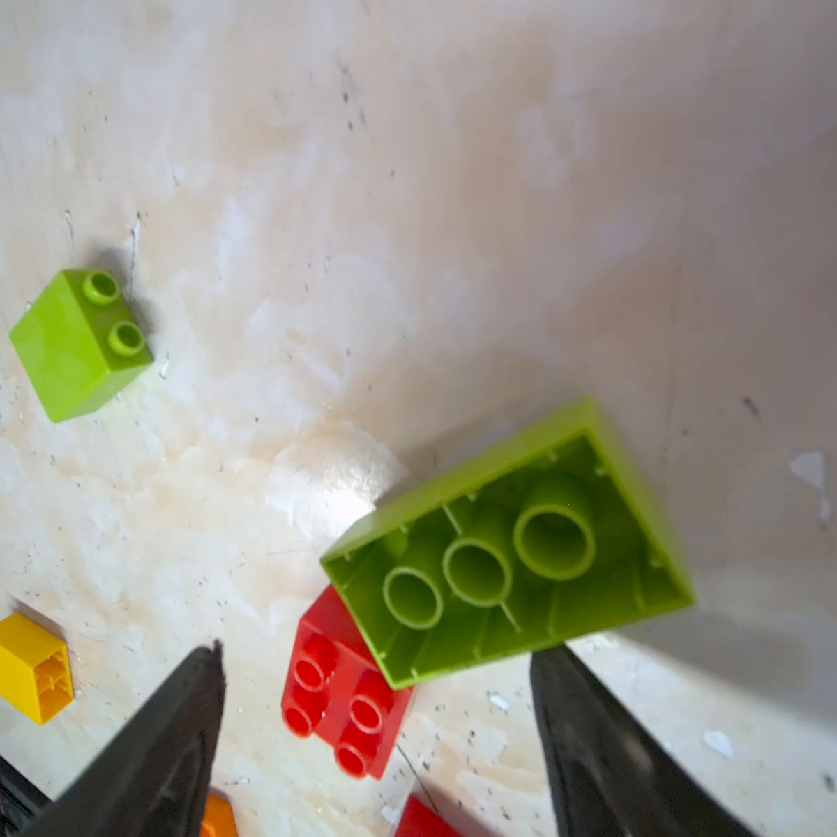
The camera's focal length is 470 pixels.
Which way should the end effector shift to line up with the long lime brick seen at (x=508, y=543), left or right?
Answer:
right
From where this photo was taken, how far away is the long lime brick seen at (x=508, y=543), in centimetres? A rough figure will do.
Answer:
roughly 9 cm
